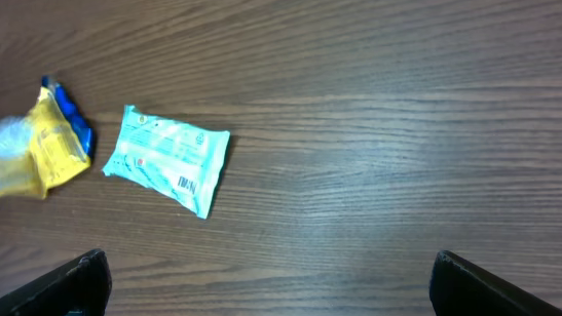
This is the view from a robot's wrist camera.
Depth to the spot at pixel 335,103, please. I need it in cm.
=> Roughly 31.8 centimetres.
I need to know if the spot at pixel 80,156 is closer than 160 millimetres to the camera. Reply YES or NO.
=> NO.
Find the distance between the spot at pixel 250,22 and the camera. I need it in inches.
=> It's about 14.0 inches away.
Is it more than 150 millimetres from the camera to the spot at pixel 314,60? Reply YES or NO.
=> YES.
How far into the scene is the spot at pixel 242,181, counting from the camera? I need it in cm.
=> 33.2 centimetres, roughly.
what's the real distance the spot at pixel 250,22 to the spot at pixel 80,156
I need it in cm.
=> I get 24.6 centimetres.
